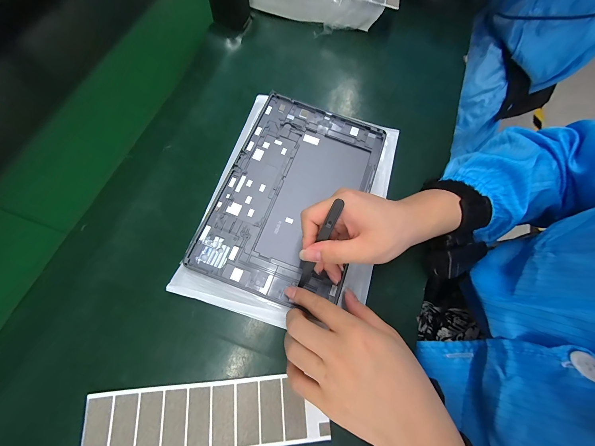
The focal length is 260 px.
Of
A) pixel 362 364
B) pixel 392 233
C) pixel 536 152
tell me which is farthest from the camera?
pixel 536 152

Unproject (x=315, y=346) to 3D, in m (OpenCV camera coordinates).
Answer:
(0.015, 0.100, 0.208)

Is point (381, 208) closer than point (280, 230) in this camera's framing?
Yes

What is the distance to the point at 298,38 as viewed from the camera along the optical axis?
0.418 m

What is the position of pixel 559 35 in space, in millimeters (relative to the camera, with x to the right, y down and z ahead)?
(479, -343, 469)

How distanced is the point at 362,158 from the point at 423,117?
0.442 ft

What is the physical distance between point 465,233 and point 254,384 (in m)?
0.262

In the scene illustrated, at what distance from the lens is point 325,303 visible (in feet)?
0.765

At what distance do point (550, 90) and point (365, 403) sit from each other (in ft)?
2.702

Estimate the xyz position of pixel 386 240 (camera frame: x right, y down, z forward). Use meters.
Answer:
(0.078, 0.015, 0.227)

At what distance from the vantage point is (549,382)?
18.4 centimetres

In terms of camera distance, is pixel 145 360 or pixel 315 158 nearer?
pixel 145 360

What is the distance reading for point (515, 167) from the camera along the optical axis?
0.849ft

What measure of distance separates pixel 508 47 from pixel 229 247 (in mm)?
684

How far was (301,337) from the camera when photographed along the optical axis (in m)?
0.214

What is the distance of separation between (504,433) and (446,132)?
34.3cm

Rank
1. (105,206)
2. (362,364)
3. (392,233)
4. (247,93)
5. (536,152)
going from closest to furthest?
1. (362,364)
2. (392,233)
3. (536,152)
4. (105,206)
5. (247,93)

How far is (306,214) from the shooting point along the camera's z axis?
0.236 metres

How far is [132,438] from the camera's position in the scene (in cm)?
22.8

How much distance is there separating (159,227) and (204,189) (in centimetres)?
6.6

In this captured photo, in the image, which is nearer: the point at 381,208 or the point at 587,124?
the point at 381,208

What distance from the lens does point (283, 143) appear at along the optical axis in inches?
13.13

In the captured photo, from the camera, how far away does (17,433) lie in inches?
9.00
